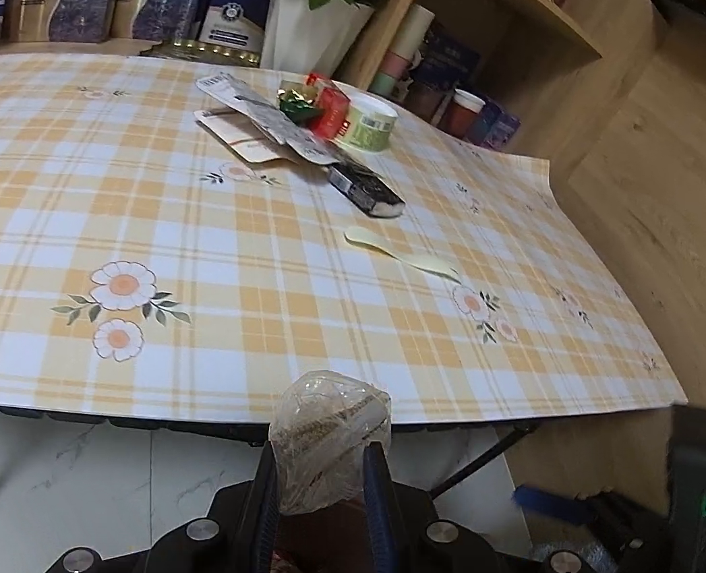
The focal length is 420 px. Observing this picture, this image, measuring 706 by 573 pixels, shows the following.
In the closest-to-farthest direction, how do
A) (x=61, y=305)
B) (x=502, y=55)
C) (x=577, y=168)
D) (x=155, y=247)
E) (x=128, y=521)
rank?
(x=61, y=305) < (x=155, y=247) < (x=128, y=521) < (x=577, y=168) < (x=502, y=55)

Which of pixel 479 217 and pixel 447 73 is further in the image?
pixel 447 73

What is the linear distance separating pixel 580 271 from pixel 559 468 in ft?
1.539

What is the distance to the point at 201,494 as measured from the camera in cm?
57.8

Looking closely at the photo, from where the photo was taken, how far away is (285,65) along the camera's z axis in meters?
0.629

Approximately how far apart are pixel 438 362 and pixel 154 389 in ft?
0.599

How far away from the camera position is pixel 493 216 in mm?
527

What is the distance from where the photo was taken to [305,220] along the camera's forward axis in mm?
328

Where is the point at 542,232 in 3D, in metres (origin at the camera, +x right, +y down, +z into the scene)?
(0.297, -0.091, 0.602)

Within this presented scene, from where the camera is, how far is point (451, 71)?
0.927 meters

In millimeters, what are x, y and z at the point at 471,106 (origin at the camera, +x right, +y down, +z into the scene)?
(240, -369, 762)

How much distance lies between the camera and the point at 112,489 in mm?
513

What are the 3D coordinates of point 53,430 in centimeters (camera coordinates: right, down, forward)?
(-49.7, 22.4, 52.7)

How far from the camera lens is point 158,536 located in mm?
494

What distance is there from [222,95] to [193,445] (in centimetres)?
55.4

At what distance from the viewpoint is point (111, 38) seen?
624 millimetres

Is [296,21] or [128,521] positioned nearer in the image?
[128,521]

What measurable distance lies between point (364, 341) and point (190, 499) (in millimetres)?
503

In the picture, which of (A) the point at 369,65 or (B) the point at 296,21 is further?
(A) the point at 369,65

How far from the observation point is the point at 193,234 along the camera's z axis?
263 millimetres

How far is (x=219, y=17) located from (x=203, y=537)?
93.5 cm

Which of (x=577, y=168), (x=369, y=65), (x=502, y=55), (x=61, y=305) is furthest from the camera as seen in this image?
(x=502, y=55)

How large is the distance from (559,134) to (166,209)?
0.824 m
